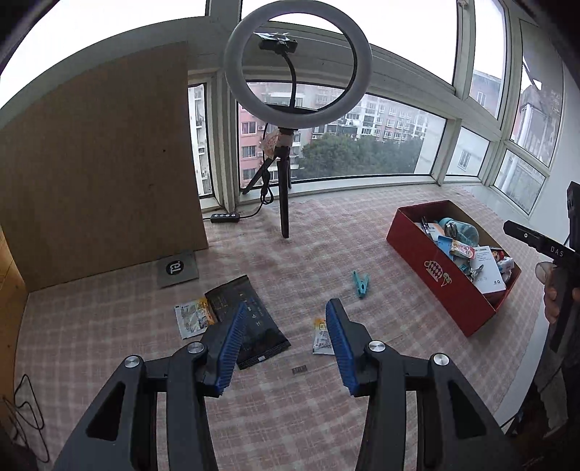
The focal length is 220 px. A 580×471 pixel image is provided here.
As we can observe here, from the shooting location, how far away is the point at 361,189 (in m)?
0.677

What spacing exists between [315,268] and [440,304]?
0.268m

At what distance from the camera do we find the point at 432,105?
52.0 cm

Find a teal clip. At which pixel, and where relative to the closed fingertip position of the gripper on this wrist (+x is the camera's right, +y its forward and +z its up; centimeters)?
(360,284), offset (13.0, 24.5, -3.3)

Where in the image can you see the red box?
[440,275]

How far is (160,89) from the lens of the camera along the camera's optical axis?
0.844 feet

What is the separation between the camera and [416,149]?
2.334ft

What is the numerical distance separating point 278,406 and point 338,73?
2.040 ft

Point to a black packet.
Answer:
(250, 326)

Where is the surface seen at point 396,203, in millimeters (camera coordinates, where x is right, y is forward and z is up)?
(343, 633, 132)

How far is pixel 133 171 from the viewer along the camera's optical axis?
30.4 centimetres

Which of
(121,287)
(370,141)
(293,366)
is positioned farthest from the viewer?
(370,141)

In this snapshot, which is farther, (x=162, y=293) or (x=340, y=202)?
(x=340, y=202)

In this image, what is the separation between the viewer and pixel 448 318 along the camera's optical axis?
0.330 m

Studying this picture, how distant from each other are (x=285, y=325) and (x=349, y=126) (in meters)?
0.561

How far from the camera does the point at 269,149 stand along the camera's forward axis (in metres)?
0.394

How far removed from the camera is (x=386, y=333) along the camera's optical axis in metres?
0.314

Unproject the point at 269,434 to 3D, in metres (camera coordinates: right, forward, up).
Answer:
(-0.021, 0.200, -0.230)

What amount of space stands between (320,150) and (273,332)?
0.504 metres

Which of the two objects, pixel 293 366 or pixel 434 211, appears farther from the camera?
pixel 434 211
